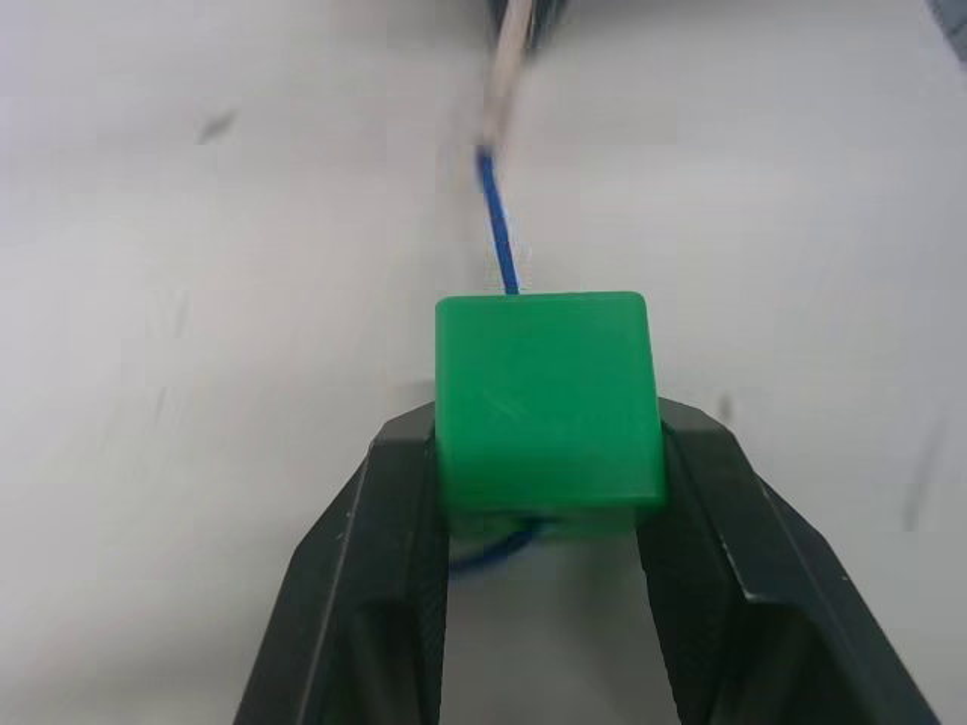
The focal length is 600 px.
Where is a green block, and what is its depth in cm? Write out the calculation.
Pixel: (549, 426)
Edges: (436, 418), (657, 411)
Apparent size = √((657 - 436)² + (418 - 411)²) = 221 px
Physical size ≈ 2.8 cm
Distance = focal length × physical size / apparent size = 600 × 2.8 / 221 = 7.6 cm
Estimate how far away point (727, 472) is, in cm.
6.7
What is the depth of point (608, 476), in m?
0.073
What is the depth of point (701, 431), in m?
0.075
